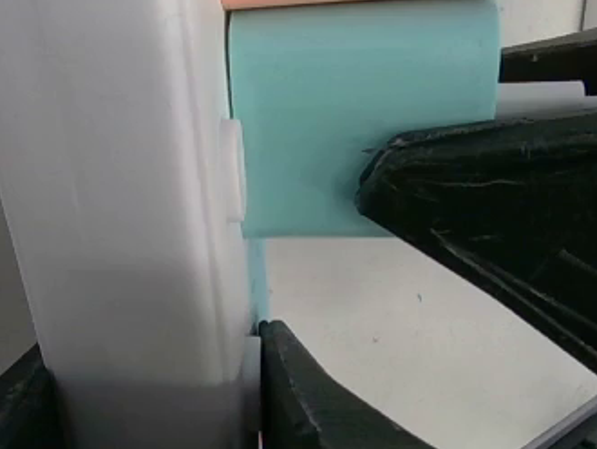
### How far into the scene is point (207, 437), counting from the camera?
10.8 cm

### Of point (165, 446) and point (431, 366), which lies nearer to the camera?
point (165, 446)

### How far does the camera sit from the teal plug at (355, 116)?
11.4 cm

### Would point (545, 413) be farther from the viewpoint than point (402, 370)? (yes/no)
yes

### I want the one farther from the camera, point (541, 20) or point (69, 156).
point (541, 20)

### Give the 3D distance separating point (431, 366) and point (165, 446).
23.8 cm

